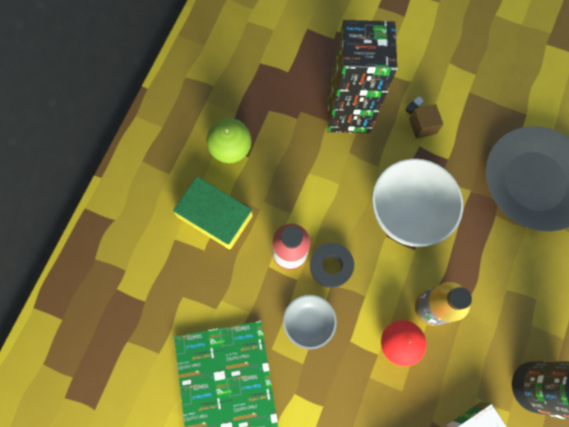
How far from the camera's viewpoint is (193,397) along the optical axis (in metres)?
0.76

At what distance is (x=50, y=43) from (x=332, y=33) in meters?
0.48

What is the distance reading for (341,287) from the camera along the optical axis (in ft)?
2.69

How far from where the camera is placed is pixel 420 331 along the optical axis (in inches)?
29.68

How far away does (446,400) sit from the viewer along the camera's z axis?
777mm

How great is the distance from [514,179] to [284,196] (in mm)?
387

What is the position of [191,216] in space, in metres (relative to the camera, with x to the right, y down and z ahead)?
(-0.144, 0.005, 0.812)

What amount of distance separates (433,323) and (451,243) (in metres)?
0.14

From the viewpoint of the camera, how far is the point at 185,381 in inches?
30.16

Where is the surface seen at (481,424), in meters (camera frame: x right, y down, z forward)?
(0.280, 0.300, 0.730)

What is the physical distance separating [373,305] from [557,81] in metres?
0.53

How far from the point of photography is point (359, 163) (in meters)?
0.88

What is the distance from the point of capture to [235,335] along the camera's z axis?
786mm

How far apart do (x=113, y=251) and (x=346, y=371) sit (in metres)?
0.41

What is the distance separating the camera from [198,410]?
0.76m

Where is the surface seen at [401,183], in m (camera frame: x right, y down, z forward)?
(0.193, -0.049, 0.858)

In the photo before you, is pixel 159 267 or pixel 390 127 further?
pixel 390 127

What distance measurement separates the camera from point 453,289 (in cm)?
69.4

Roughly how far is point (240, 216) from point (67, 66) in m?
0.32
